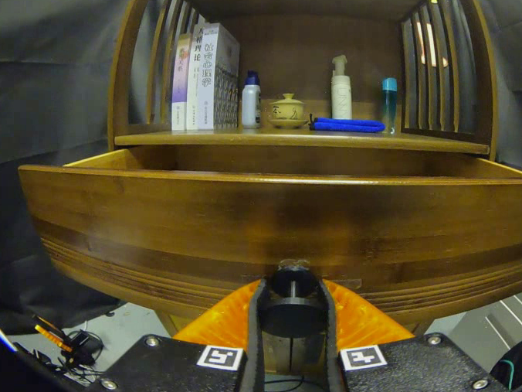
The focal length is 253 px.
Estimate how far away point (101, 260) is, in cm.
15.8
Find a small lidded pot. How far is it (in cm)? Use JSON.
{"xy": [288, 111], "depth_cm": 50.0}
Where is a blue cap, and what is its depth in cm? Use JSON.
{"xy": [252, 78], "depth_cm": 48.9}
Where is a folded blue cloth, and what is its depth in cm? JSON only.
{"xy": [347, 125], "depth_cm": 45.7}
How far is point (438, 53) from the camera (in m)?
0.372
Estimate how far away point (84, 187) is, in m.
0.142
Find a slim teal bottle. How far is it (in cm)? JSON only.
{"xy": [390, 102], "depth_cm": 51.2}
